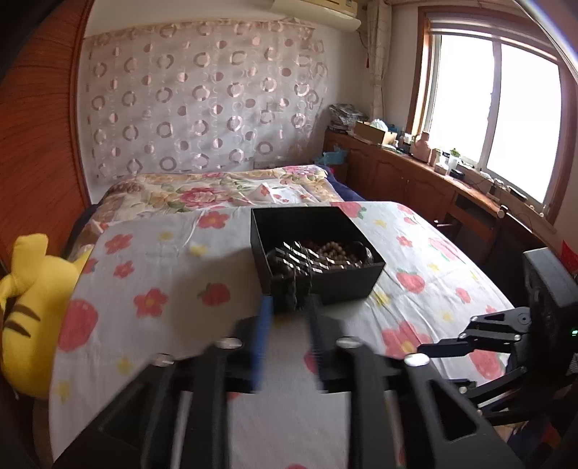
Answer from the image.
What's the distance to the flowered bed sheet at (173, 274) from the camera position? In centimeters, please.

25.1 centimeters

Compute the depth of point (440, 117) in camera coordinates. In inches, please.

54.6 inches

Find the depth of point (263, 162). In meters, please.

2.084 meters

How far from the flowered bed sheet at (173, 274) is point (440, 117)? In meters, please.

2.214 meters

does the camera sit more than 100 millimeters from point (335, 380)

No

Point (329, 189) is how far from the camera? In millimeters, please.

1228 millimeters

